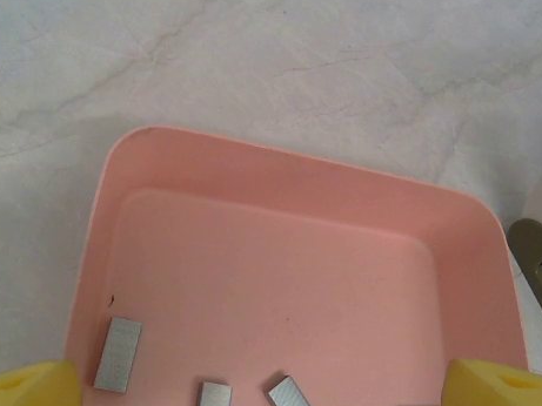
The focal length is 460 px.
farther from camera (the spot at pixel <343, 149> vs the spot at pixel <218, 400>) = spot at pixel <343, 149>
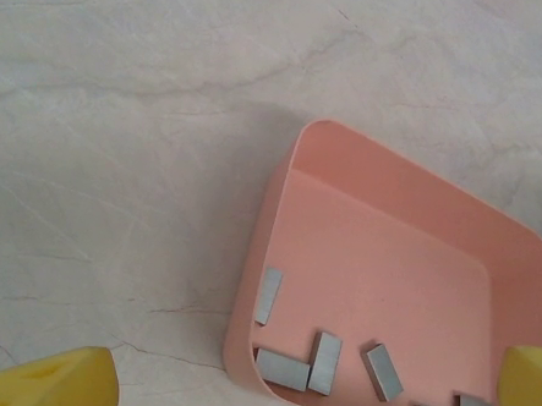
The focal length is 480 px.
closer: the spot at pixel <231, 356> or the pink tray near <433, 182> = spot at pixel <231, 356>
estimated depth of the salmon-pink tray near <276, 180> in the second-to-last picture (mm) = 207
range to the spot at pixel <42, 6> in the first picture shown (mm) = 228
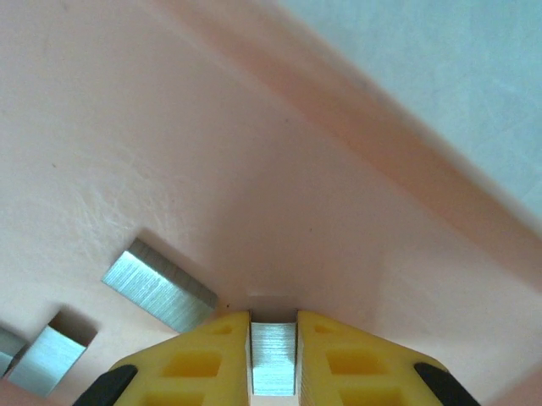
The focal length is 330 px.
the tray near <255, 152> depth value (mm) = 74
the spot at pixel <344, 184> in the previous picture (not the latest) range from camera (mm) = 268
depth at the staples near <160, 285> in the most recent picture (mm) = 81
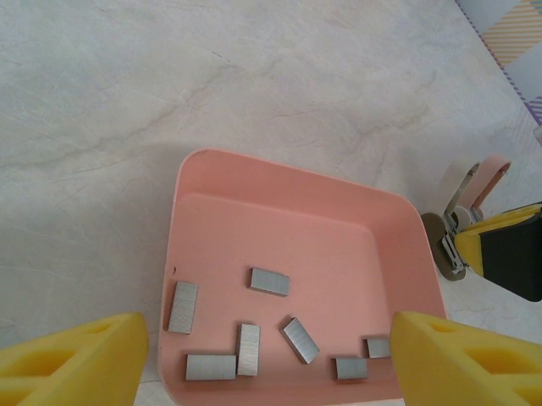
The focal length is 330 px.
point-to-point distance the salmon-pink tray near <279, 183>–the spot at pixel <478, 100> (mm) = 452
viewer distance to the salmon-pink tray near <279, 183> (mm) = 219
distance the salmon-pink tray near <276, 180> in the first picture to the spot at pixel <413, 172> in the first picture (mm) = 104
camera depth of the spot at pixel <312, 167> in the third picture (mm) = 75
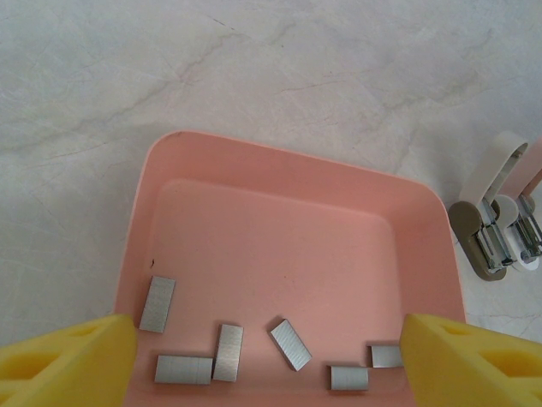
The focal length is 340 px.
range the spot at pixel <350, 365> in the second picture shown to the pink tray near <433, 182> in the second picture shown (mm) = 105
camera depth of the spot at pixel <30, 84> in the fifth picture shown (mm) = 193
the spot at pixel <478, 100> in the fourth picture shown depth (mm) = 506
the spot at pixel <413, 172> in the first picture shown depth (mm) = 273
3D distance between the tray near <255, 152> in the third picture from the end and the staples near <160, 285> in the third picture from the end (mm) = 40
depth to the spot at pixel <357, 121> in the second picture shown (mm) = 303
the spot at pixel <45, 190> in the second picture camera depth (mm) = 204
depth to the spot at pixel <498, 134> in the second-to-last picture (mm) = 485
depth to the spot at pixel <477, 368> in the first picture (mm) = 83
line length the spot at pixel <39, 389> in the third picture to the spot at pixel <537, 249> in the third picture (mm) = 141
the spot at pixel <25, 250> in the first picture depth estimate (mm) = 182
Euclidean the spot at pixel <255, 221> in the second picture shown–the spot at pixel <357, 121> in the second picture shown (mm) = 106
